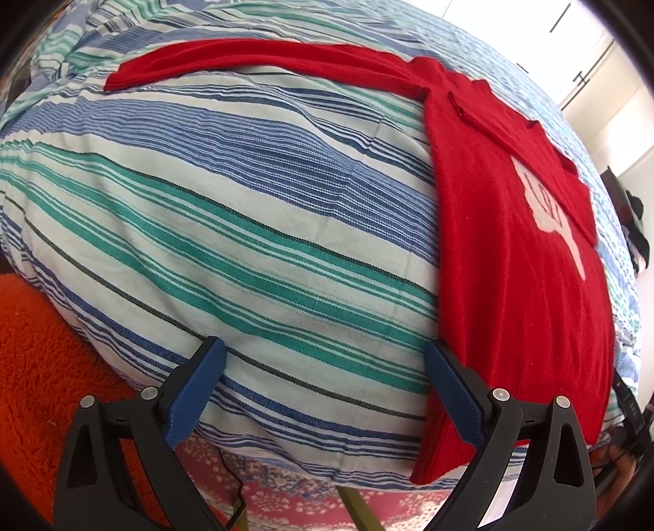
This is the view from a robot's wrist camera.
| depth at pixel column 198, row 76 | 0.144 meters. |
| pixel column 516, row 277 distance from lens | 0.128 meters. |
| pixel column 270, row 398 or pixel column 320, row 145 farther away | Pixel column 320, row 145. |
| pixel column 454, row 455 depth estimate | 0.092 meters. |
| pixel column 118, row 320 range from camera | 0.082 meters. |
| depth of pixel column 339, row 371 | 0.099 meters. |
